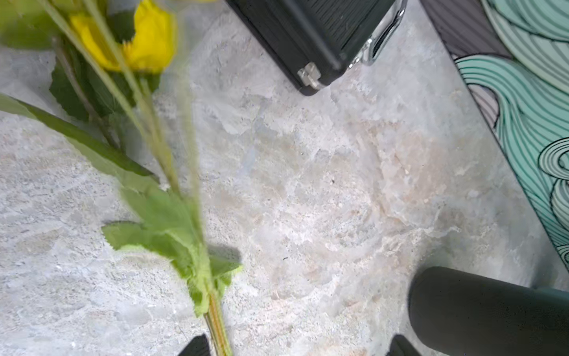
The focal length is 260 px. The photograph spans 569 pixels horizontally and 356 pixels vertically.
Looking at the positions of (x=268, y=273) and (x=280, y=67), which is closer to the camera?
(x=268, y=273)

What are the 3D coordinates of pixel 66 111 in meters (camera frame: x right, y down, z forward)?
(-0.152, -0.043, 0.197)

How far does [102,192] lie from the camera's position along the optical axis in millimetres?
199

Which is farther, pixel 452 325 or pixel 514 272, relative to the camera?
pixel 514 272

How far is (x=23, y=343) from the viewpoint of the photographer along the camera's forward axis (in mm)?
170

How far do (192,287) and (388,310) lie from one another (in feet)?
0.77

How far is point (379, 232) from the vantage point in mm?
317

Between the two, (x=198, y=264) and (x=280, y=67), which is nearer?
(x=198, y=264)

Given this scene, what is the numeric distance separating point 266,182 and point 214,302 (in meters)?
0.11

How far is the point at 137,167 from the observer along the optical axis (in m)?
0.20

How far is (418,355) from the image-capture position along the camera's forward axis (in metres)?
0.07

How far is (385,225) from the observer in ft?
1.06

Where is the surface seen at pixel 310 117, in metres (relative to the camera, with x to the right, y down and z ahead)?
(0.029, -0.060, 0.288)

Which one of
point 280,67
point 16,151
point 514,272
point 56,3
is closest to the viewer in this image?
point 56,3

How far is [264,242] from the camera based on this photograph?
25.0cm

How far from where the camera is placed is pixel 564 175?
0.49 meters

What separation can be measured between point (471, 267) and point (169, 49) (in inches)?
19.04

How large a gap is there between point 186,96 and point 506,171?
1.863 ft

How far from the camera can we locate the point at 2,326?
16.7 centimetres

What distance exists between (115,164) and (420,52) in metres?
0.41

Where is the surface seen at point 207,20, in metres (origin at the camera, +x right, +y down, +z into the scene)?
(-0.068, -0.130, 0.248)

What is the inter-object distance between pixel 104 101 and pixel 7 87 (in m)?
0.05

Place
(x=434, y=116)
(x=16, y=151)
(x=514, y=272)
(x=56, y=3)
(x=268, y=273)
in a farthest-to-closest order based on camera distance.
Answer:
(x=514, y=272)
(x=434, y=116)
(x=268, y=273)
(x=16, y=151)
(x=56, y=3)
